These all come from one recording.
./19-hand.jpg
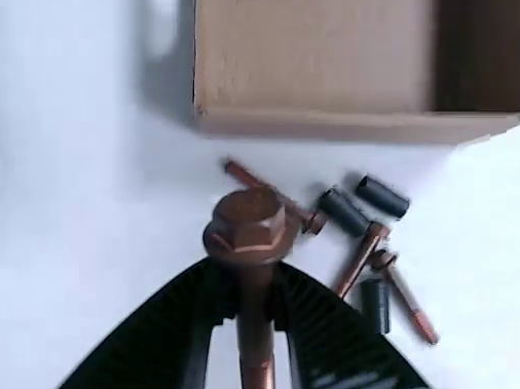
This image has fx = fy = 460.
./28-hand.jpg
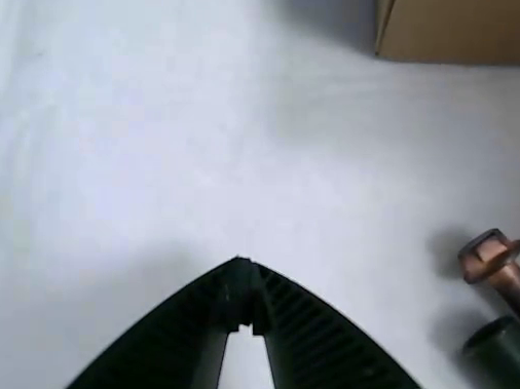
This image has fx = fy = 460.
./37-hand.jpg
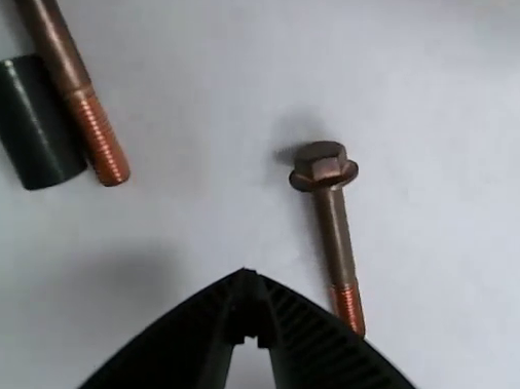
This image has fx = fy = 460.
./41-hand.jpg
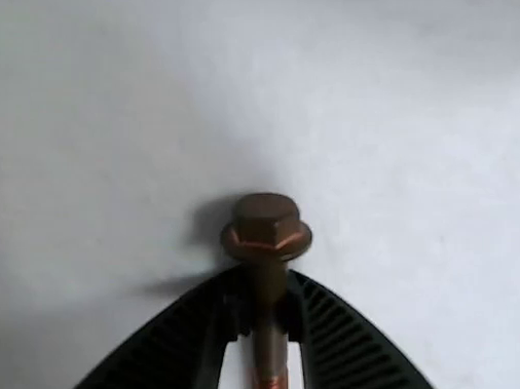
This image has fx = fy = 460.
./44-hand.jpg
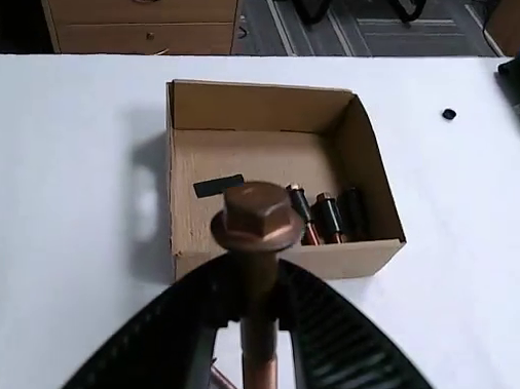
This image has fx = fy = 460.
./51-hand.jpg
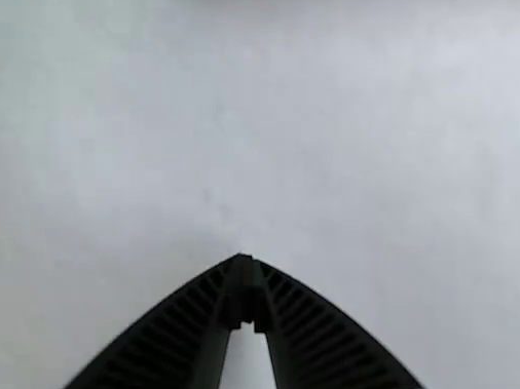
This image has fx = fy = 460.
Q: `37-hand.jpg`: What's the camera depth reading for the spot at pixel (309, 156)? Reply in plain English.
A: I'd estimate 14.7 cm.
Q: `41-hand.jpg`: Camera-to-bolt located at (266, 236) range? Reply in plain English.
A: I'd say 10.9 cm.
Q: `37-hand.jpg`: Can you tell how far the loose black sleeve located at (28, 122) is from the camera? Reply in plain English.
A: Approximately 13.4 cm.
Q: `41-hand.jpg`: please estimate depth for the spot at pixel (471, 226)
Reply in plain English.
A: About 13.2 cm.
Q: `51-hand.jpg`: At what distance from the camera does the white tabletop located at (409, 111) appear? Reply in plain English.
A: Depth: 14.1 cm.
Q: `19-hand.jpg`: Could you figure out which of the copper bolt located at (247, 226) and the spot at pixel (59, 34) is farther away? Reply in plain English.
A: Looks like the spot at pixel (59, 34).
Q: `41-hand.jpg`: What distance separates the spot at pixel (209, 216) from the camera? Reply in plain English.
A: It's roughly 12.5 cm from the lens.
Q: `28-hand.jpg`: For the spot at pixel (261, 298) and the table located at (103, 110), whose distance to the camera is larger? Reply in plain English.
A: The table located at (103, 110), by depth.
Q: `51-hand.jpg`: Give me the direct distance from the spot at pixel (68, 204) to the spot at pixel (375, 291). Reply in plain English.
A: 9.6 cm or so.
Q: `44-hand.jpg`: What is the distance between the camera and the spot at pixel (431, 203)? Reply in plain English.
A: 51.0 cm, roughly.
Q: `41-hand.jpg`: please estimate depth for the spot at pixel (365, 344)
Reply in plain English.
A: About 9.8 cm.
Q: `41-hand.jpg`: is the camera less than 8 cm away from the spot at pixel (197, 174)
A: no
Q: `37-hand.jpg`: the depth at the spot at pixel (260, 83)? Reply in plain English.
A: About 14.8 cm.
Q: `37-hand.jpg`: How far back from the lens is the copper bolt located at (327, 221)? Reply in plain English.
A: It's roughly 15.4 cm from the lens.
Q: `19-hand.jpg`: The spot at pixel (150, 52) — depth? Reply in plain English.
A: Depth: 32.4 cm.
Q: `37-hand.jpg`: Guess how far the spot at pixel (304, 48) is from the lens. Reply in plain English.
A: It's about 14.5 cm away.
